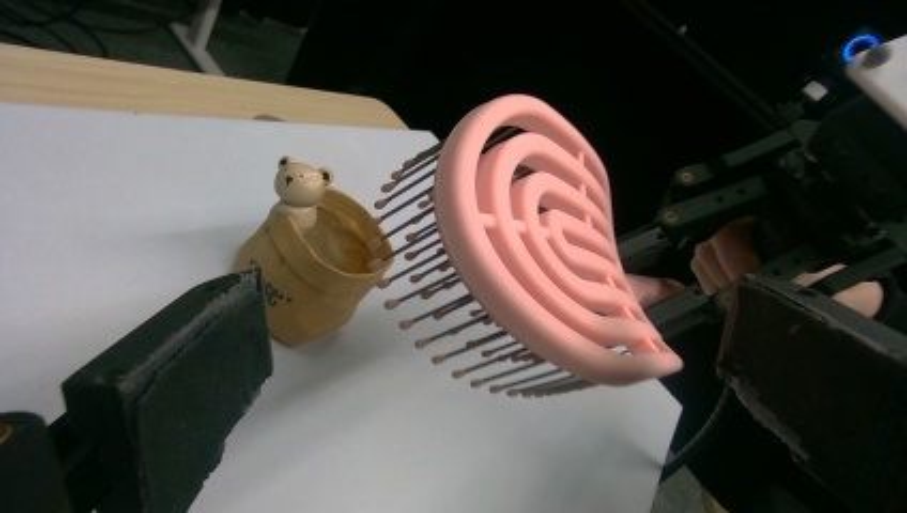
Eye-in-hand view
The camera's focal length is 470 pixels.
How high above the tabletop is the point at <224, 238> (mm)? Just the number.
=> 0
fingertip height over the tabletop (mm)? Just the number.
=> 196
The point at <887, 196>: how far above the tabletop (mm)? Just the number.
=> 272
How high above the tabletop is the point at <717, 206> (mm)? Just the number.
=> 230
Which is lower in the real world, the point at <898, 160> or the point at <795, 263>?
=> point at <795, 263>
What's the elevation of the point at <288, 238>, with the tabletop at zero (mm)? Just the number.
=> 72
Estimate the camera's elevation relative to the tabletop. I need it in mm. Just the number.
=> 253
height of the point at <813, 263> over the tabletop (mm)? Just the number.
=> 239
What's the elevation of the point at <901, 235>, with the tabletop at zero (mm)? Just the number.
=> 267
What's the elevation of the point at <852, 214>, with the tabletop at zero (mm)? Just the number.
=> 261
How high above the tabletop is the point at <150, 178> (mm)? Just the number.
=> 0
